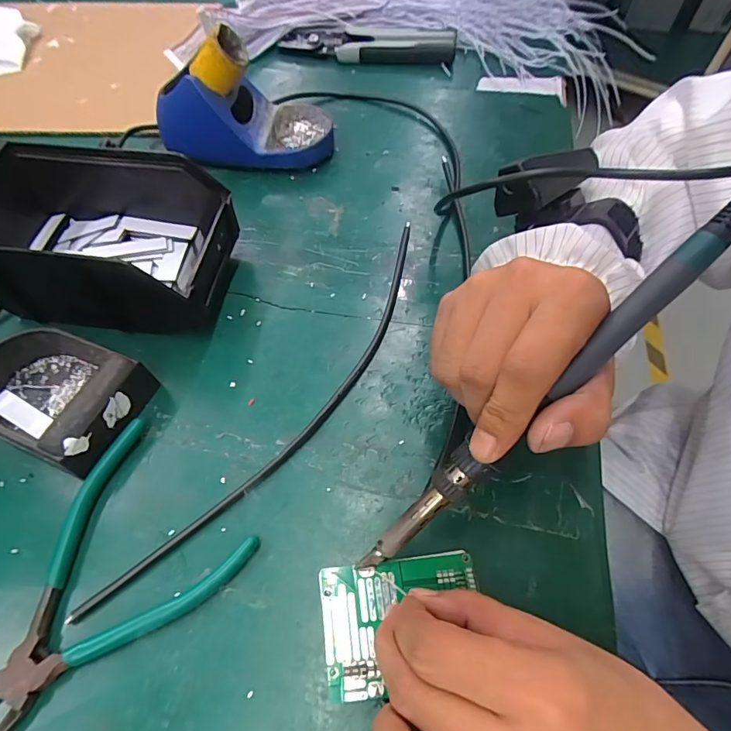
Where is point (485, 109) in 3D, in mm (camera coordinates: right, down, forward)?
(117, -250, 473)

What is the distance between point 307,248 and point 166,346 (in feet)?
0.445

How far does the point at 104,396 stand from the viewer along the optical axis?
0.261 m

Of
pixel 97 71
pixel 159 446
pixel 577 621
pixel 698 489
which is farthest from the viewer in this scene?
pixel 97 71

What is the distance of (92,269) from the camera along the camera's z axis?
0.268 meters

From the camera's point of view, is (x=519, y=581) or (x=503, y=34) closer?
(x=519, y=581)

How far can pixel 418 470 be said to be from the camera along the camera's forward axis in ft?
0.883

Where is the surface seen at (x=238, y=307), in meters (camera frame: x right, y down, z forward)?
(-0.096, -0.042, 0.338)

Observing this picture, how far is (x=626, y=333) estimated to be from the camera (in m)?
0.197

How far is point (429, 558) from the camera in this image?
236 millimetres

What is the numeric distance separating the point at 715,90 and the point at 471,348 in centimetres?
28.9

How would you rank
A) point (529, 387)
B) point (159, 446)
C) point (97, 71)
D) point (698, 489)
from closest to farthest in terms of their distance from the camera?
point (529, 387)
point (159, 446)
point (698, 489)
point (97, 71)

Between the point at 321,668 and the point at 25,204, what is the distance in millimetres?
393

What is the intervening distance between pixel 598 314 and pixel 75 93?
22.19 inches

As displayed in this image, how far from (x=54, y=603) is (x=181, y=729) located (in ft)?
0.307

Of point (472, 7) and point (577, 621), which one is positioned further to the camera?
point (472, 7)

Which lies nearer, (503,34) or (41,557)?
(41,557)

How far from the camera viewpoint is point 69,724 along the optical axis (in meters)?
0.198

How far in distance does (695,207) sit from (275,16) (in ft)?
1.563

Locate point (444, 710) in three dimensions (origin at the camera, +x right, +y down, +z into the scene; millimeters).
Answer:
(28, 126, 156)

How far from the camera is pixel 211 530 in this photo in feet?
0.820

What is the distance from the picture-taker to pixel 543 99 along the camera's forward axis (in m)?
0.483

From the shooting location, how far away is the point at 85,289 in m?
0.289
